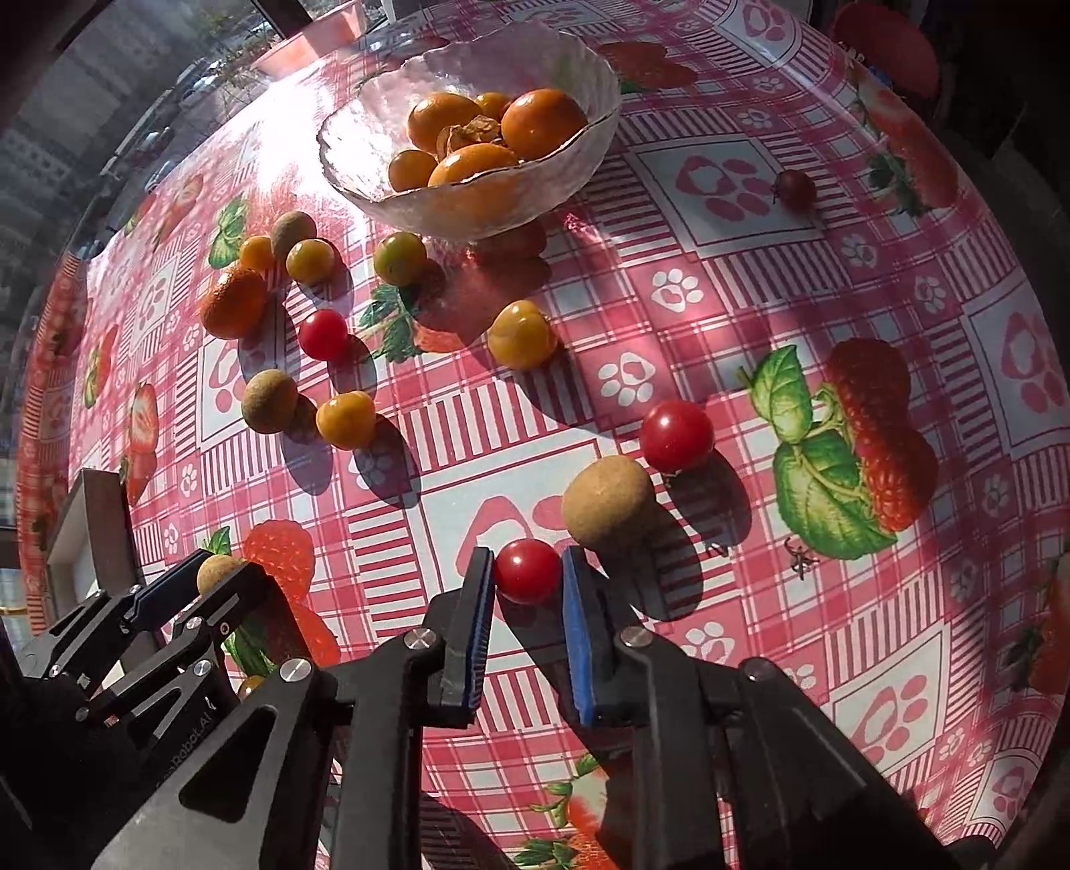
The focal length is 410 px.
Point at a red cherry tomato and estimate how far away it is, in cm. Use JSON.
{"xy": [527, 571], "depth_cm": 10.9}
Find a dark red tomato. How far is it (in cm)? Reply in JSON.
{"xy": [794, 189], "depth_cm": 11.7}
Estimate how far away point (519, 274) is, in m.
0.147
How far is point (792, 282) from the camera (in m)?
0.125
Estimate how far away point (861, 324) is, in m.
0.117
